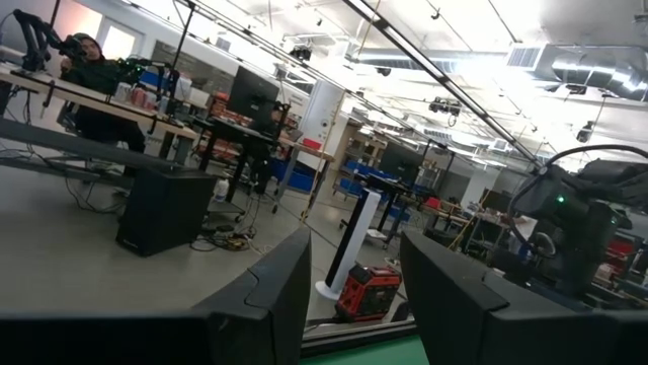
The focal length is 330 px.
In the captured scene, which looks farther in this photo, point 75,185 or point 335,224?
point 335,224

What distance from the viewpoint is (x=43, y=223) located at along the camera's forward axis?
188.7 centimetres

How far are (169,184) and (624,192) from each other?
6.446ft

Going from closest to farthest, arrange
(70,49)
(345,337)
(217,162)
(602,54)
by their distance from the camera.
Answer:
(345,337) < (70,49) < (602,54) < (217,162)

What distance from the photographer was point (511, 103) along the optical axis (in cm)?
423.8

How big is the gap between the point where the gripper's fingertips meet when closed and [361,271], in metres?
2.00

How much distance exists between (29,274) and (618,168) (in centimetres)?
204.4

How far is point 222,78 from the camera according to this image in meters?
4.44

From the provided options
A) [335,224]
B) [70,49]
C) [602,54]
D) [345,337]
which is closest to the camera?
[345,337]

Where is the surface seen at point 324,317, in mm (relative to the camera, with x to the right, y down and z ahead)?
(-15, 807, 1992)

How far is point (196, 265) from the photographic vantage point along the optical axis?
6.655 ft

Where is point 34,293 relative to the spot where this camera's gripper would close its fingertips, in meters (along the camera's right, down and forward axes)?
(-1.236, 0.435, 1.252)

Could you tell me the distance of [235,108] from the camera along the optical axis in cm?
297.2

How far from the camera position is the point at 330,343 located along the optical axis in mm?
429

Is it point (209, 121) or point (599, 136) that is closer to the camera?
point (209, 121)

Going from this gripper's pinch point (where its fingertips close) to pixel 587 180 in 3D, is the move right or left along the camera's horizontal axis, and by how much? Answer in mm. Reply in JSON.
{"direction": "right", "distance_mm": 335}

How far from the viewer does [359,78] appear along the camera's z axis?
4.93 metres

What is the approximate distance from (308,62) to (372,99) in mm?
1095

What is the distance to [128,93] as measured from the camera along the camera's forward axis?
7.338 ft

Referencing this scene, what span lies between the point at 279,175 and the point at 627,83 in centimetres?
327.3

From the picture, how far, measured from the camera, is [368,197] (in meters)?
2.23

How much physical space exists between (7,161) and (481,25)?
416.6 centimetres

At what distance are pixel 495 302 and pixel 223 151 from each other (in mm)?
3623

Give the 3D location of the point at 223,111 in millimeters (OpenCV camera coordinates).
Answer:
(-940, -672, 2968)

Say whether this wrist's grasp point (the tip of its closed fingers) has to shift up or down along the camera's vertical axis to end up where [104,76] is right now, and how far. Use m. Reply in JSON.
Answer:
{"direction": "up", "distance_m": 0.766}

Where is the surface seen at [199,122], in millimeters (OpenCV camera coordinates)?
(-993, -493, 2558)

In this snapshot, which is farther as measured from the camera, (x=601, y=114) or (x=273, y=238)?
(x=601, y=114)
